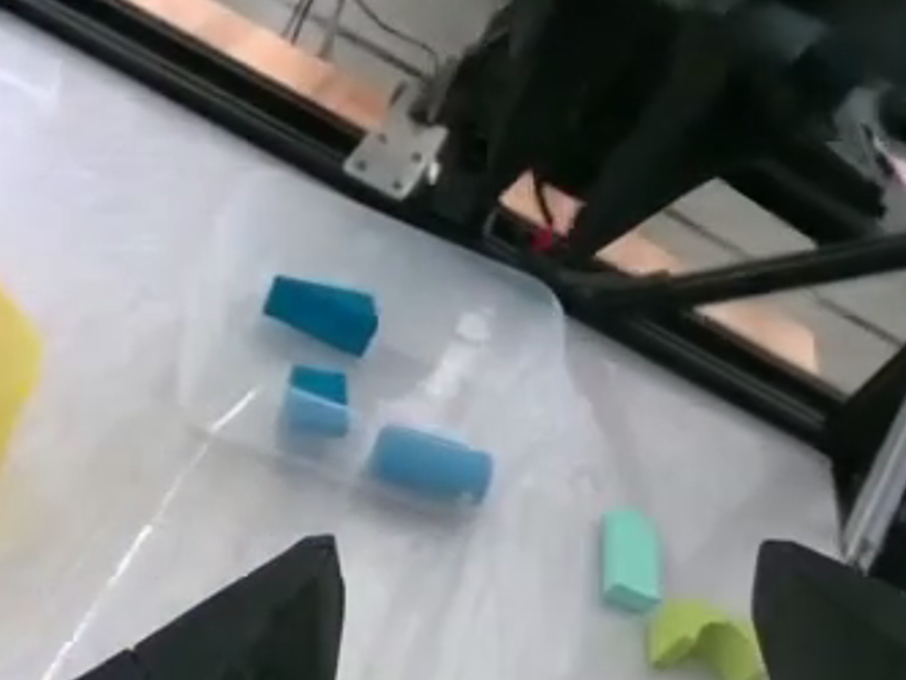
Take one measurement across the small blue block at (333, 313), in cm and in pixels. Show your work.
Real size: about 6.6 cm
Endpoints: (270, 288), (376, 330)
Size in pixels = sqrt((376 - 270)^2 + (330 - 288)^2) = 114 px
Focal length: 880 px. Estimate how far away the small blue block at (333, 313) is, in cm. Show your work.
Distance from the camera = focal length * real size / size in pixels = 880 * 6.6 / 114 = 50.9 cm
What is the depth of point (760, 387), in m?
0.687
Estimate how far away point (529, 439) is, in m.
0.553
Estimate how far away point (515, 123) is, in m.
0.268
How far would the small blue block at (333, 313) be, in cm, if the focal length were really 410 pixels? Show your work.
Distance from the camera = focal length * real size / size in pixels = 410 * 6.6 / 114 = 23.7 cm
